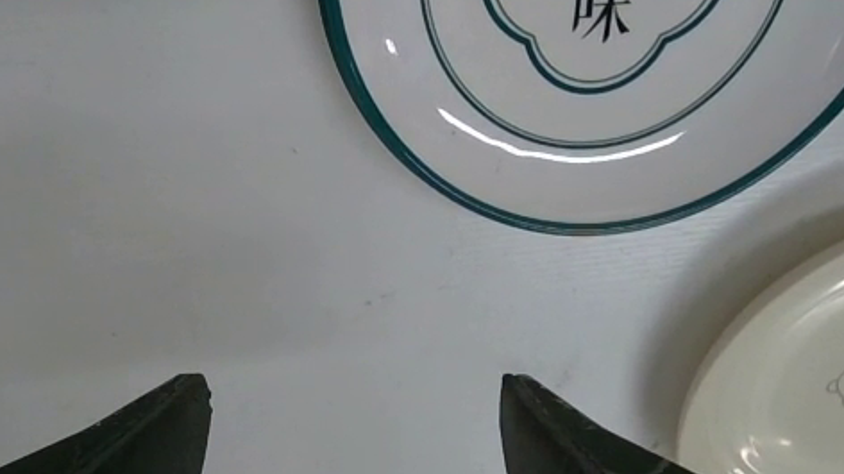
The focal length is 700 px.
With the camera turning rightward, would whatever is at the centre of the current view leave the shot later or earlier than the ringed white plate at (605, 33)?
earlier
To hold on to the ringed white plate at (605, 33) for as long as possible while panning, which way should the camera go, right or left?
right
